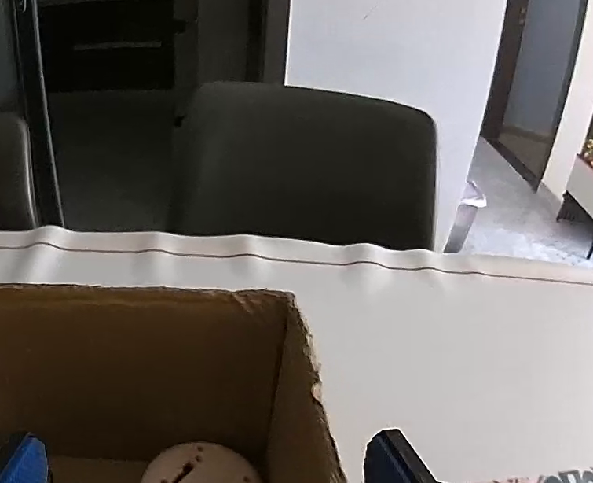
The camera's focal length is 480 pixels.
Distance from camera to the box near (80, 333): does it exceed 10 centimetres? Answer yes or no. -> yes
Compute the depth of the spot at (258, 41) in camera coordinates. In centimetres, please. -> 129.7 centimetres
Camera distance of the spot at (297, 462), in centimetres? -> 19.9 centimetres
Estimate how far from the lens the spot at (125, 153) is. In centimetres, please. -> 238.9 centimetres
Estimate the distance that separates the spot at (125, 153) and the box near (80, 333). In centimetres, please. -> 235.7 centimetres
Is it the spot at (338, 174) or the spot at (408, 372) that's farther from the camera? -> the spot at (338, 174)
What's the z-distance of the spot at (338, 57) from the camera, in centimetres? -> 126.2 centimetres
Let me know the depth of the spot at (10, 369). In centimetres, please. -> 22.9 centimetres
